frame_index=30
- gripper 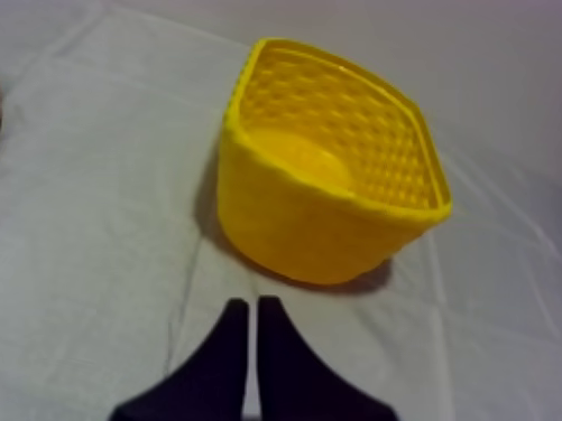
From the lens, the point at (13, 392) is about 0.21 m away.
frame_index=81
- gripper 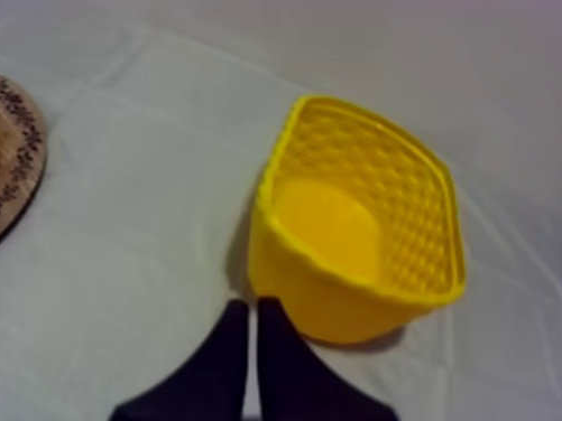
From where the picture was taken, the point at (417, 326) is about 0.42 m away.
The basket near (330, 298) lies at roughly 0.30 m from the camera.
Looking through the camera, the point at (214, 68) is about 0.58 m away.
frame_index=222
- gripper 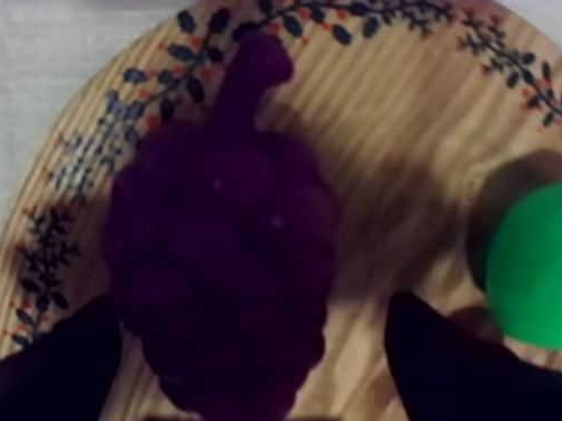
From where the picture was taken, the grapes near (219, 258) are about 0.09 m away.
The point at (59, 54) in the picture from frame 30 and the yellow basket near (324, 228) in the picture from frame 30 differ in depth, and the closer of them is the yellow basket near (324, 228) in the picture from frame 30.
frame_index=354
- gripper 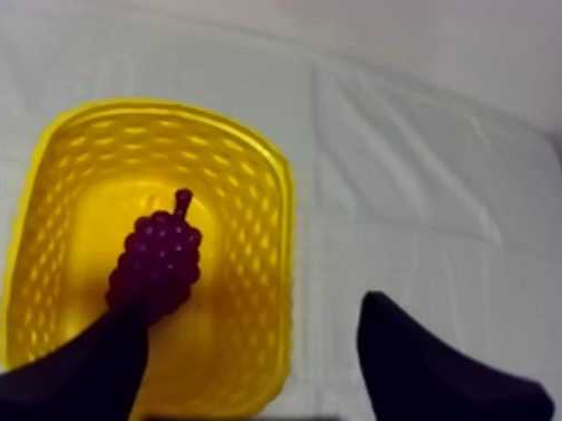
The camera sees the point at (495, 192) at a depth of 0.54 m.
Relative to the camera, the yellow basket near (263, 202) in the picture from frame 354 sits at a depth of 0.34 m.
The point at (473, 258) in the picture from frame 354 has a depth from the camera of 0.49 m.
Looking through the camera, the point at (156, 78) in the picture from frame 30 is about 0.47 m away.
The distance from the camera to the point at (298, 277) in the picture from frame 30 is 0.34 m.
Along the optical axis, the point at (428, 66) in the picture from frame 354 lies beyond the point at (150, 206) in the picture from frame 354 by 0.16 m.
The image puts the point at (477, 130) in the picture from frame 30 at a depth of 0.68 m.
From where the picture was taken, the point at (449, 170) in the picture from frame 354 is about 0.52 m away.
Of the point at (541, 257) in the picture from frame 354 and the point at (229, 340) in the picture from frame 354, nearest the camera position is the point at (229, 340) in the picture from frame 354.
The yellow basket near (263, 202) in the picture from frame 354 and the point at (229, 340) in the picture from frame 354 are 0.11 m apart.
